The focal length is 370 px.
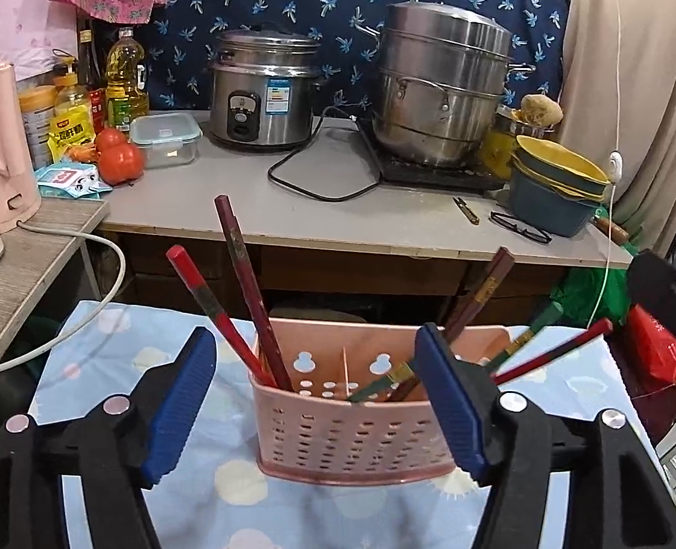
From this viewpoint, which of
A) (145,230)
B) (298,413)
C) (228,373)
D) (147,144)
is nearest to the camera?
(298,413)

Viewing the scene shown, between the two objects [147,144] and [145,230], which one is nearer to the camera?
[145,230]

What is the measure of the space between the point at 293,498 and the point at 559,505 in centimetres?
26.2

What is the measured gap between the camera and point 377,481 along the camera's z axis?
0.295 m

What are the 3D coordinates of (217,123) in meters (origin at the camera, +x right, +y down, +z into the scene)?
(-0.258, -0.322, 0.722)

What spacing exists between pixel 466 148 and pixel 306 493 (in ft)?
2.225

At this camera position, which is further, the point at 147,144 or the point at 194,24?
the point at 194,24

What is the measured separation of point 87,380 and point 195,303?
0.456 m

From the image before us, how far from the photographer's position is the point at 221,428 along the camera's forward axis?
1.049ft

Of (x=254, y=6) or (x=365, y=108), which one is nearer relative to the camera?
(x=254, y=6)

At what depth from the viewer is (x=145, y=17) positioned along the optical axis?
672mm

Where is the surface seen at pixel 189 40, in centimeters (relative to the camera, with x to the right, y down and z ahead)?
(-41.1, -64.3, 82.0)

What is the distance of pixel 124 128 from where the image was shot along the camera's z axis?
0.703m

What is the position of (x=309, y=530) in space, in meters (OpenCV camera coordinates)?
(-0.019, 0.215, 0.255)

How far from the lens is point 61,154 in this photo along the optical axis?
21.85 inches

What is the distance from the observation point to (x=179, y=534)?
22.9 cm

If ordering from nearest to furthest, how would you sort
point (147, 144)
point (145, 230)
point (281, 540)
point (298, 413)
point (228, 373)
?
point (298, 413), point (281, 540), point (228, 373), point (145, 230), point (147, 144)

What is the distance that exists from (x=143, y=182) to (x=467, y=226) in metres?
0.595

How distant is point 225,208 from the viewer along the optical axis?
0.688 feet

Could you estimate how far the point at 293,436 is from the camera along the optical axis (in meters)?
0.242

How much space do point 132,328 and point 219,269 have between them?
0.339 m

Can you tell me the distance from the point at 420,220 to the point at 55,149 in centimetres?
72.4

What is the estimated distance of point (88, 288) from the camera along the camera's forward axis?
54.1cm
